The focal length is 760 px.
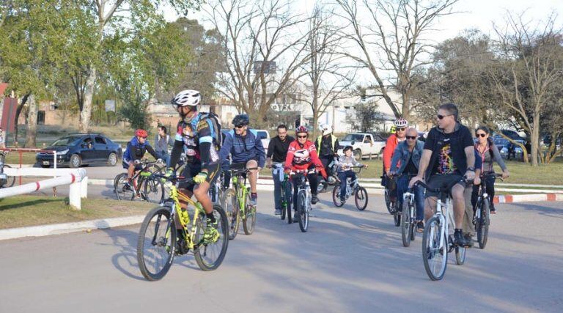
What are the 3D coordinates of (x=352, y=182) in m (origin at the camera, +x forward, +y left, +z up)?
(17.28, -1.62, -0.60)

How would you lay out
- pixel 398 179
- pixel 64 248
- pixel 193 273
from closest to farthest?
pixel 193 273, pixel 64 248, pixel 398 179

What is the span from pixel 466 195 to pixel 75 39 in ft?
95.1

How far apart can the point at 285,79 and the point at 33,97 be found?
1452 centimetres

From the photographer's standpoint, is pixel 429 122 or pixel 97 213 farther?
pixel 429 122

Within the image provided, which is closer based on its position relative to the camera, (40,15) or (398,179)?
(398,179)

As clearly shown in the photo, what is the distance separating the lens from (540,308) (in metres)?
6.89

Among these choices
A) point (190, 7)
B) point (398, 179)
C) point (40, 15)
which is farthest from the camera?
point (190, 7)

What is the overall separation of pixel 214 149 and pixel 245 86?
1494 inches

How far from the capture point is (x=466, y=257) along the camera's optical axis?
991 centimetres

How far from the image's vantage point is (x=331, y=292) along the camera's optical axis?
7.38 m

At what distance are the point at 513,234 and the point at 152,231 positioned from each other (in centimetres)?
712

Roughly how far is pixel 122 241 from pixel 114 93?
197ft

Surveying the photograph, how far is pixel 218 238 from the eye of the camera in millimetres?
8633

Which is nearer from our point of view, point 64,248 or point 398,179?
point 64,248

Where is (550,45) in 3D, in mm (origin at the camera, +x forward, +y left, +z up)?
(35875, -12647, 5245)

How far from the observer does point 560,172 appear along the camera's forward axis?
3231 cm

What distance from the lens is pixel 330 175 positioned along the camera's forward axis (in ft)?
60.3

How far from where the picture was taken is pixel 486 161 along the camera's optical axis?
1238 centimetres

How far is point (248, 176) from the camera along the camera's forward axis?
39.3 ft

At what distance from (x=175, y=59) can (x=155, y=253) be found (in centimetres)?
3293

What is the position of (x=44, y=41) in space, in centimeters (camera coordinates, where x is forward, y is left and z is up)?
(3525, 1097, 532)

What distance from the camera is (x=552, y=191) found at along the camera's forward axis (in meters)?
21.3
